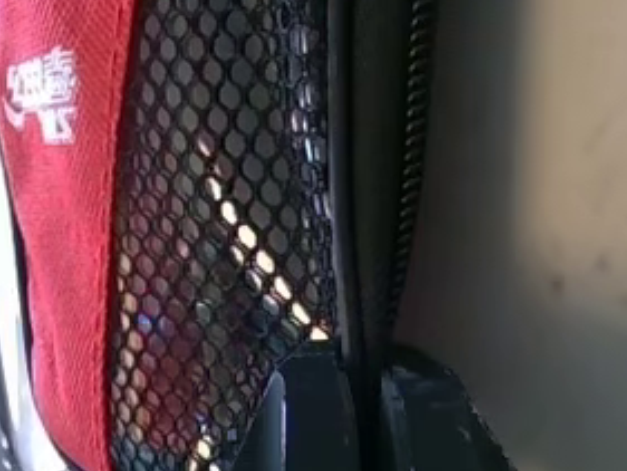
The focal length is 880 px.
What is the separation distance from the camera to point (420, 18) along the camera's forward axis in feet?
0.376

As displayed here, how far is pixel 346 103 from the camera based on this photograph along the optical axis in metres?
0.114

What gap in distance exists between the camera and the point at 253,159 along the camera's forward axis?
130mm

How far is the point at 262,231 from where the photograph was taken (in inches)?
5.14
